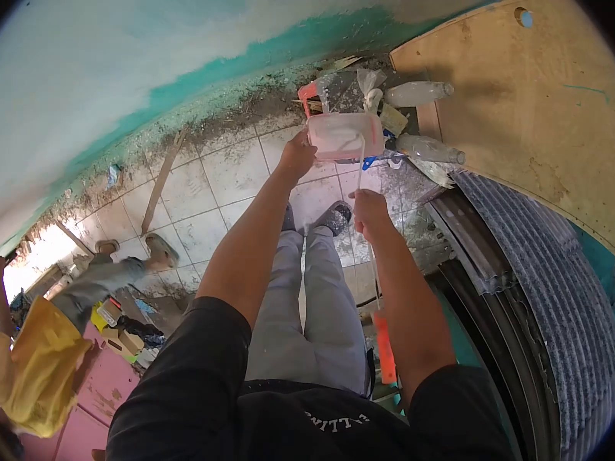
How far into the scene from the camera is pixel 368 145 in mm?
601

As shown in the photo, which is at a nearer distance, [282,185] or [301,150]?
[282,185]

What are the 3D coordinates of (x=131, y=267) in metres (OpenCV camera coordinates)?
(-0.903, 0.185, 0.955)

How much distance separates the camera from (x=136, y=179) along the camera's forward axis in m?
1.027

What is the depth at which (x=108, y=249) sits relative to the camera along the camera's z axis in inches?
44.26

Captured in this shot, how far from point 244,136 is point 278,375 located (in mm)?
953

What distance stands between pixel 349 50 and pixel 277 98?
0.390 m

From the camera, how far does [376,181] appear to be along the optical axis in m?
1.102

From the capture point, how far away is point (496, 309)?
0.736 metres

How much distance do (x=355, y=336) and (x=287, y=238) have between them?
23.69 inches

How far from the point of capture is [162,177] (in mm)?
1042

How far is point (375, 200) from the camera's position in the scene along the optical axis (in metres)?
0.452

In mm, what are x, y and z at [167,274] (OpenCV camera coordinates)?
(-864, 268, 1262)

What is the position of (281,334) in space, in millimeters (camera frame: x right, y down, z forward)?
(-67, 268, 565)

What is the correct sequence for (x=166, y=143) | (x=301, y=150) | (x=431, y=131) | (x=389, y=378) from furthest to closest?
(x=166, y=143) → (x=431, y=131) → (x=301, y=150) → (x=389, y=378)

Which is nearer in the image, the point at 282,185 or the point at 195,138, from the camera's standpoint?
the point at 282,185

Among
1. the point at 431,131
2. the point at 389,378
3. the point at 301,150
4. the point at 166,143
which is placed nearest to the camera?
the point at 389,378

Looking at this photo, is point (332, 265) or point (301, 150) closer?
point (301, 150)

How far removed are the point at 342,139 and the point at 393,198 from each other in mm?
673

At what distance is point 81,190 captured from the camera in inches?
39.32

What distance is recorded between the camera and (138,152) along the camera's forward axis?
0.971m

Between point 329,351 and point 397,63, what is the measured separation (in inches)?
44.49

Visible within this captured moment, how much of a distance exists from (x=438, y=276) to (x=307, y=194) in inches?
50.27
